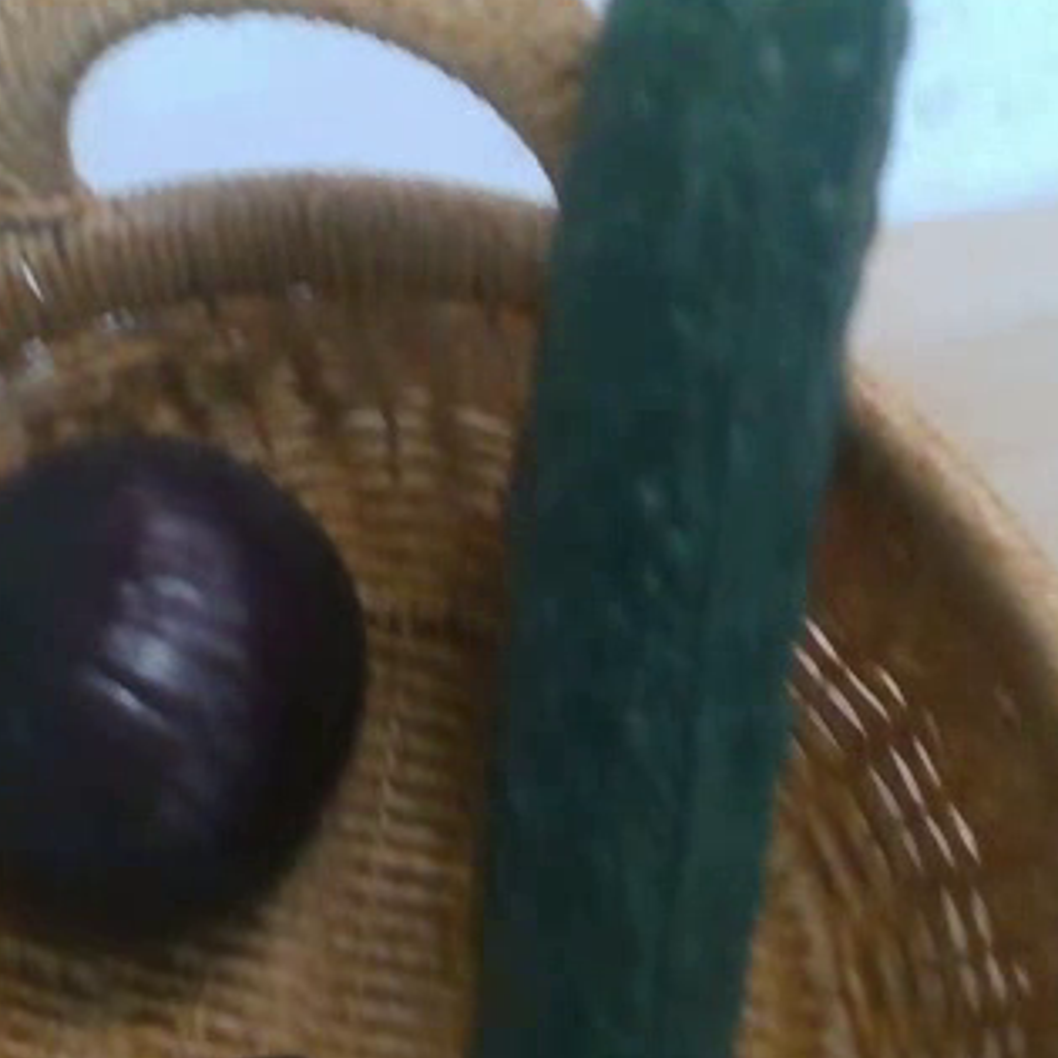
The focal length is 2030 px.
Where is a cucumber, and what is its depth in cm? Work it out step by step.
Position in the image: (717, 223)
Endpoints: (506, 653), (785, 696)
Size in pixels = √((785 - 506)² + (696 - 653)²) = 282 px
True size ≈ 3.5 cm
Depth = focal length × true size / size in pixels = 2030 × 3.5 / 282 = 25.2 cm
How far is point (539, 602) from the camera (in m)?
0.252
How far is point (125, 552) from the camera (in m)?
0.292
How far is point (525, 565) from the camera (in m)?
0.255
